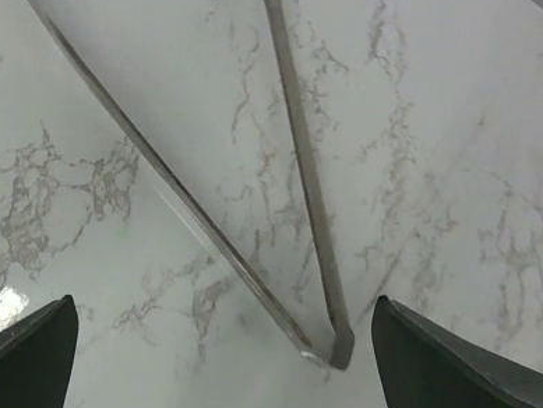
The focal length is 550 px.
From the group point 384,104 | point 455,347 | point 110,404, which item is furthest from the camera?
point 384,104

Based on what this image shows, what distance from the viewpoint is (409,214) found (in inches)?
12.27

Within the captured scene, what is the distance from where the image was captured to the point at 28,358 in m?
0.11

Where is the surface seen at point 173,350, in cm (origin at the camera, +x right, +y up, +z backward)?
(-4.9, -7.3, -26.8)

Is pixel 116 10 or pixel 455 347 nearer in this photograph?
pixel 455 347

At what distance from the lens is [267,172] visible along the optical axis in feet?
0.98

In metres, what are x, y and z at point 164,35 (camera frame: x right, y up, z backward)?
(-0.060, 0.093, -0.306)

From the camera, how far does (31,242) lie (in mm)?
265

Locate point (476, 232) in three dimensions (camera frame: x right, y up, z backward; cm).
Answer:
(11.6, -1.7, -31.8)

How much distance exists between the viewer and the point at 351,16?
33.3 centimetres

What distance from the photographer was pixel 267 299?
28.2cm

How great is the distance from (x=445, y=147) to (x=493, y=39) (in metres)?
0.08

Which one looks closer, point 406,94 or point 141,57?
point 141,57

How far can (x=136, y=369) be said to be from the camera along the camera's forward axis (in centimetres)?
26.2

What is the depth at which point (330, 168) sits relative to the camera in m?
0.31

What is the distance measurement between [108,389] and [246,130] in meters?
0.15

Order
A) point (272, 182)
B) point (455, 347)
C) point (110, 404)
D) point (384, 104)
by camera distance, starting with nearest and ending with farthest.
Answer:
1. point (455, 347)
2. point (110, 404)
3. point (272, 182)
4. point (384, 104)

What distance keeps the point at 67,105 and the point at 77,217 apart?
6.1 centimetres

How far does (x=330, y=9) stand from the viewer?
331mm

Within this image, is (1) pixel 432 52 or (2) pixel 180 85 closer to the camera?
(2) pixel 180 85

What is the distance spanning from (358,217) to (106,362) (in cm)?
15.3

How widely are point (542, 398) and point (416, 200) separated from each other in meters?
0.23

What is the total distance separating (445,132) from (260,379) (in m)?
0.18
